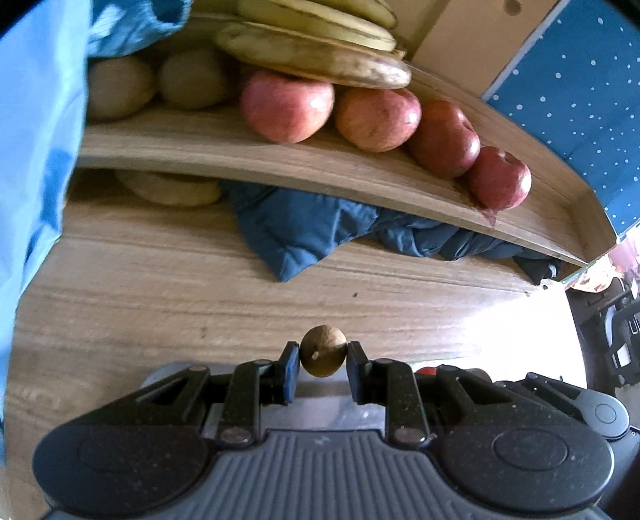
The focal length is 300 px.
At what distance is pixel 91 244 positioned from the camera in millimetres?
185

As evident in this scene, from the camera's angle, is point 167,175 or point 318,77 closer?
point 318,77

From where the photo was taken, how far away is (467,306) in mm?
287

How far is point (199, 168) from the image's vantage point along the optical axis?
0.580 ft

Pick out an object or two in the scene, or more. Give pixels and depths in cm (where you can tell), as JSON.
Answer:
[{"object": "small round brown fruit", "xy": [322, 350], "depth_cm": 13.9}, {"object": "wooden tabletop", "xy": [160, 289], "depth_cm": 19.4}, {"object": "blue cloth", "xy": [303, 231], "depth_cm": 22.0}, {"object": "light blue sleeve", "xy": [36, 160]}, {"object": "metal tray", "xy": [320, 404], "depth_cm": 19.5}, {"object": "pale fruit", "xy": [168, 187], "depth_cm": 20.4}]

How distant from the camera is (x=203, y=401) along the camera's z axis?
7.7 cm

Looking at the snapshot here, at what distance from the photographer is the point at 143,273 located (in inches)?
7.62

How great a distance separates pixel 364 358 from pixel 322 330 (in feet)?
0.113

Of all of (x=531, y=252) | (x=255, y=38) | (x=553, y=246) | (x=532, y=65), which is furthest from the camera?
(x=531, y=252)

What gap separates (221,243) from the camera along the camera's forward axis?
227 millimetres

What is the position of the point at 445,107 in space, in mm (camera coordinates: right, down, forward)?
(106, -145, 210)

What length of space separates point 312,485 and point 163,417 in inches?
1.61

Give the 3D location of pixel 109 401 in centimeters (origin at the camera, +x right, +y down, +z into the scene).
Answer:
(-14.2, 8.4, 14.6)

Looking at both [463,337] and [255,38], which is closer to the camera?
[255,38]

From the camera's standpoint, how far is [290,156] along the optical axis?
19.9cm

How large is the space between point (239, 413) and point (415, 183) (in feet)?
0.743

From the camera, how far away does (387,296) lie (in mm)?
258

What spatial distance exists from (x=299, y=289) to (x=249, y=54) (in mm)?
176
